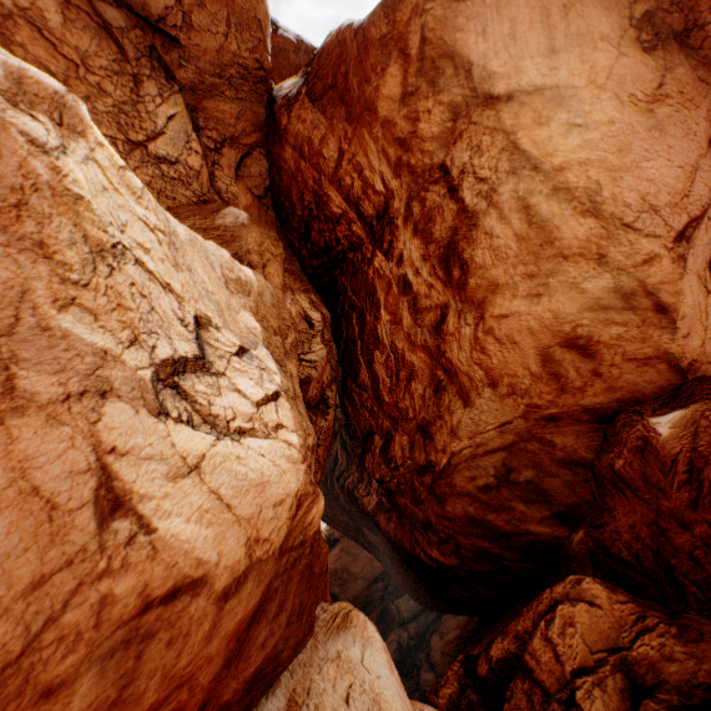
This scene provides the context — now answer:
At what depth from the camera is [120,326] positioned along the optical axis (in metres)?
5.00

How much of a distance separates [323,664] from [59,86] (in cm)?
899

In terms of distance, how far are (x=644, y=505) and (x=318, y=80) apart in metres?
19.1

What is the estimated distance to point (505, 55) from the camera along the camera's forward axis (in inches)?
466

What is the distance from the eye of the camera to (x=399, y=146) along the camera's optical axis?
1403 centimetres

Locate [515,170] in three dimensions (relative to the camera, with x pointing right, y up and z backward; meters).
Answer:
(4.64, 5.38, -11.71)

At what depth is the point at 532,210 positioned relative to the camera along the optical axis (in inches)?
454

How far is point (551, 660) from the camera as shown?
30.8 ft

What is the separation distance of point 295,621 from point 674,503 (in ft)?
35.6

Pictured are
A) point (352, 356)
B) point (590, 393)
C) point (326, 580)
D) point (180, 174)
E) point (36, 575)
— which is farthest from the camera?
point (352, 356)

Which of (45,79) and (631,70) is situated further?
(631,70)

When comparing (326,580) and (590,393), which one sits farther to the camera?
(590,393)

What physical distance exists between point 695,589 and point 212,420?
44.5ft

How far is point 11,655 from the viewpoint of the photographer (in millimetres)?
3597

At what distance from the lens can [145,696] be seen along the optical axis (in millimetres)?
4395

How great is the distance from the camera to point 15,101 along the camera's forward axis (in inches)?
175

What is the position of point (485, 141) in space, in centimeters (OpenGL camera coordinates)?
(386, 636, -1196)

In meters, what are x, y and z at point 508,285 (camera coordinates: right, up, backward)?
(4.69, 2.17, -12.37)

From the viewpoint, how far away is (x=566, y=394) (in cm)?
1284

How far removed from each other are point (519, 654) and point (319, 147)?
737 inches

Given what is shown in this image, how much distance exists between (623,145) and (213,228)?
13.1 metres

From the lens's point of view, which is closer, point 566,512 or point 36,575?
point 36,575

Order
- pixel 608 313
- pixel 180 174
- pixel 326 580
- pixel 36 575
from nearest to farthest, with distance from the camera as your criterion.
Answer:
pixel 36 575 → pixel 326 580 → pixel 608 313 → pixel 180 174
